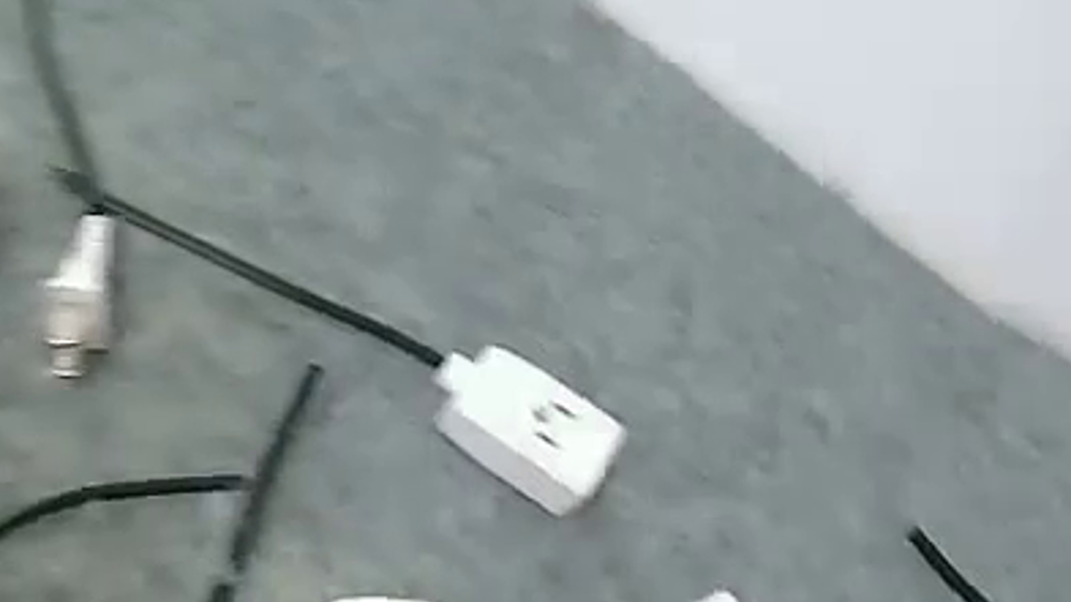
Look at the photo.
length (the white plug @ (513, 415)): 0.058 metres.
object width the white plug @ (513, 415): 0.033 metres.
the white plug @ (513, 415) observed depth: 0.361 metres.
